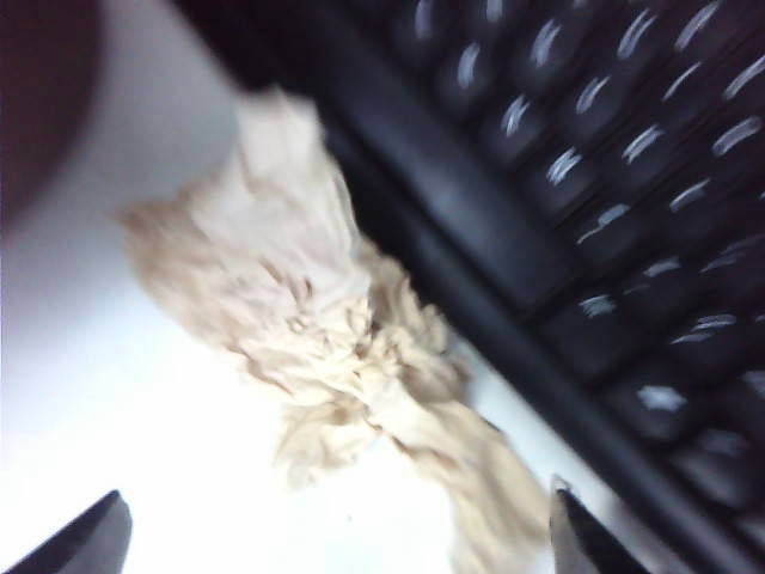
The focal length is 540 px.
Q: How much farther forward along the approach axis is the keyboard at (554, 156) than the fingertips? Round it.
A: Still 0.09 m.
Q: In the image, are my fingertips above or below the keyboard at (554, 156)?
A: The fingertips appear below the keyboard at (554, 156) in the image.
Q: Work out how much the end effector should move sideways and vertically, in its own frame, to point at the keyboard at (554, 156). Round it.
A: It's 0.05 m to the right and 0.03 m up.
